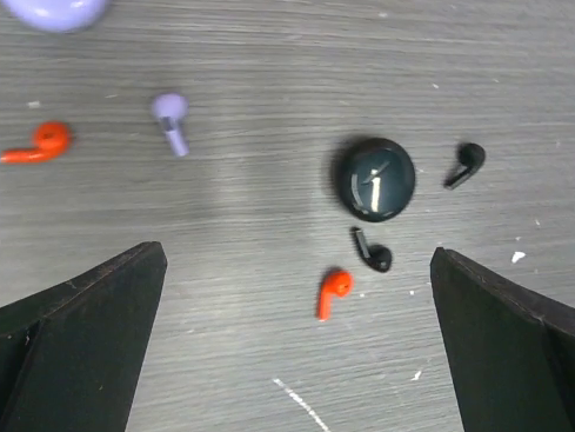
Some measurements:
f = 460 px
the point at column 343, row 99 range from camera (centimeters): 26.7
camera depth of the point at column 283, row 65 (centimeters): 25.6
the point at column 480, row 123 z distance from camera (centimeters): 29.0
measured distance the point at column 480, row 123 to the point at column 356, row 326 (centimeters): 15.2
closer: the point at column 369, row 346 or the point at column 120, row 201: point at column 120, row 201
